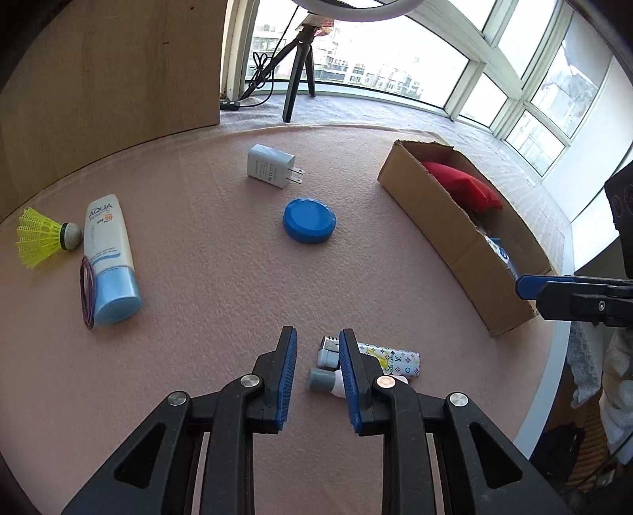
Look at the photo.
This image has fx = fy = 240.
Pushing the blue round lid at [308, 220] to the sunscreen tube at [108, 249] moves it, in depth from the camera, closer
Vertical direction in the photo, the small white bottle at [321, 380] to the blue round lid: up.
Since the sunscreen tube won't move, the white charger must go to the left in the image to meet it.
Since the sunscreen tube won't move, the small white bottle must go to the left in the image to meet it.
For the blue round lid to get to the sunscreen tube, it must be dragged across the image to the left.
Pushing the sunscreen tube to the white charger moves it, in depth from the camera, farther
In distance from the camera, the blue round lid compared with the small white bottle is farther.
